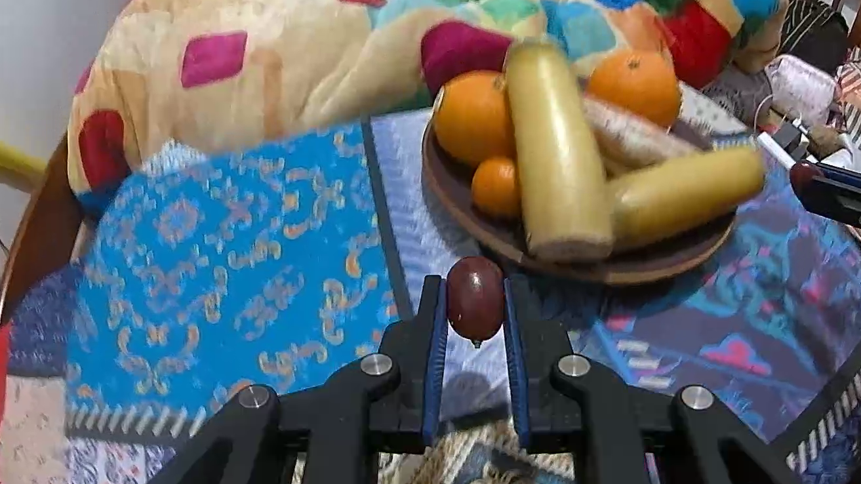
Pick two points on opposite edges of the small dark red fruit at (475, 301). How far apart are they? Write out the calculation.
Real span ≈ 2.7 cm
Edges: (475, 256), (475, 345)
Span in pixels = 345 - 256 = 89 px
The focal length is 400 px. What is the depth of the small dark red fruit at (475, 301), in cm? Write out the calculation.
Distance from the camera = focal length * real span / span in pixels = 400 * 2.7 / 89 = 12.1 cm
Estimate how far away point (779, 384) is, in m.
0.137
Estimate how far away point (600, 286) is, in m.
0.185
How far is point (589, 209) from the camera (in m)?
0.150
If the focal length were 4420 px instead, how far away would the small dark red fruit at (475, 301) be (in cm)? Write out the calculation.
Distance from the camera = focal length * real span / span in pixels = 4420 * 2.7 / 89 = 134.1 cm
